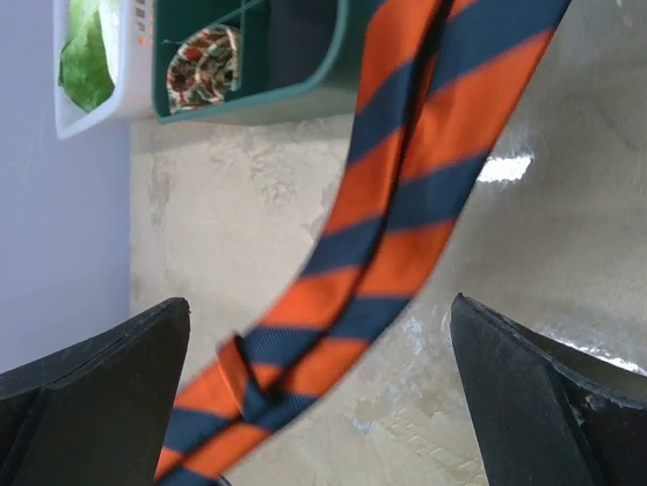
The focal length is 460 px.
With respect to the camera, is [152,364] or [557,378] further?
[152,364]

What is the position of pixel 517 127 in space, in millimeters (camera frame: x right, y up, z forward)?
(89, 53, 210)

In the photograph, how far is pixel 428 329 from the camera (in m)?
0.252

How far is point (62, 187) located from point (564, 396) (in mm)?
743

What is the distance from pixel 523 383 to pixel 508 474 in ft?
0.080

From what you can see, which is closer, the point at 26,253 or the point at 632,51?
the point at 632,51

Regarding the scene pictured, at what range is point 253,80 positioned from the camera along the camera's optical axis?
0.911 ft

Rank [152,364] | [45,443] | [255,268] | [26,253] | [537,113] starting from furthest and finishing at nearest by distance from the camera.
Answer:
[26,253], [255,268], [537,113], [152,364], [45,443]

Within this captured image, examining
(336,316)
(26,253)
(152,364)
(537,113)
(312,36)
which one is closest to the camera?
(152,364)

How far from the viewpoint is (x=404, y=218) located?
15.4 centimetres

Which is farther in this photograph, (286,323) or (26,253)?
(26,253)

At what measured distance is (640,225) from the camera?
0.563 ft

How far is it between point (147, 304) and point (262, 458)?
0.340m

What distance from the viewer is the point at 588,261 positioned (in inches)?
7.33

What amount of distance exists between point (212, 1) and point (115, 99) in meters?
0.112

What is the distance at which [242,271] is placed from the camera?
1.384 ft

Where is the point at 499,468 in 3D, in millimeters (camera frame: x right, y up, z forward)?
(43, -54, 109)

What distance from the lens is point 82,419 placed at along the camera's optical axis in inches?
3.24

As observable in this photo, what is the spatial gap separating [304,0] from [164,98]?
0.174m

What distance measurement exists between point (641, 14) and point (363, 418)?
254 millimetres

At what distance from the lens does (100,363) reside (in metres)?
0.089

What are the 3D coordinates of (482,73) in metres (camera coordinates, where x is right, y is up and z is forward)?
(0.047, 0.050, 0.134)

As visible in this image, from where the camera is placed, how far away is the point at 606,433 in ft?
0.221
